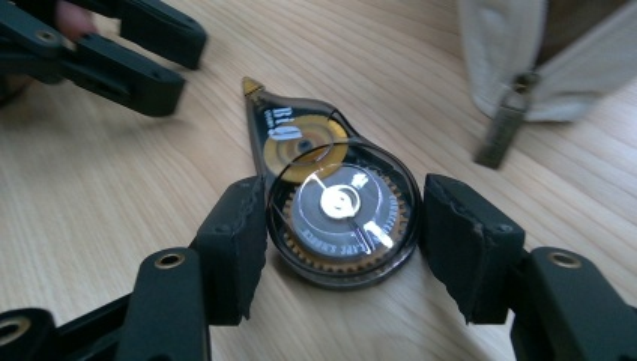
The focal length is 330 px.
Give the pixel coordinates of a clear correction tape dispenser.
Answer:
[338, 203]

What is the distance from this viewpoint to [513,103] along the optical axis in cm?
11.1

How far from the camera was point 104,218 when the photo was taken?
13.0cm

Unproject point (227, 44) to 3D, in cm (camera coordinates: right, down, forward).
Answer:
(-5.0, -7.6, 18.2)

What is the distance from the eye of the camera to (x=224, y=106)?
155 mm

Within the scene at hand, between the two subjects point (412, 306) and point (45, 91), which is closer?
point (412, 306)

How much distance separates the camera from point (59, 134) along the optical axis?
16.1cm

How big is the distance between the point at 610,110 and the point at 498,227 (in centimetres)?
10.5

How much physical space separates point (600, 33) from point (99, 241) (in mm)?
179

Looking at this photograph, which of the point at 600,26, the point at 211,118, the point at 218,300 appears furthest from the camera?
the point at 211,118

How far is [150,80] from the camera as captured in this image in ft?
0.438

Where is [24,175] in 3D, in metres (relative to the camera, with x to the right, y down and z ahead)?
(-0.135, -0.002, 0.150)

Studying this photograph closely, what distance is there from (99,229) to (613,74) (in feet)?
0.615

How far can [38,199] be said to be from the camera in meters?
0.141

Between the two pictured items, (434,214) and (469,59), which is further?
(469,59)

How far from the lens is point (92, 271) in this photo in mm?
119

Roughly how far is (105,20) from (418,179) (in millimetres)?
222

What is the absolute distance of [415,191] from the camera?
9.1 cm
